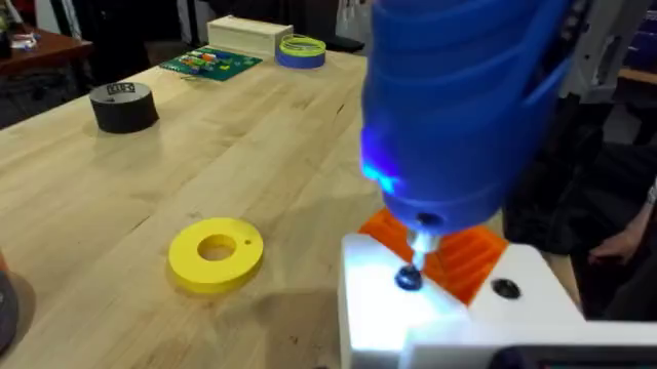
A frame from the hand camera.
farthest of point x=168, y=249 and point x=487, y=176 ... point x=168, y=249
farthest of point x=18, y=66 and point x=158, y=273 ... point x=18, y=66
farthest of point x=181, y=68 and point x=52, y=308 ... point x=181, y=68
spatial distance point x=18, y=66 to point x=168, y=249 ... 1058mm
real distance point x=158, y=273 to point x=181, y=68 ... 573mm
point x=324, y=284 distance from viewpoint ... 358mm
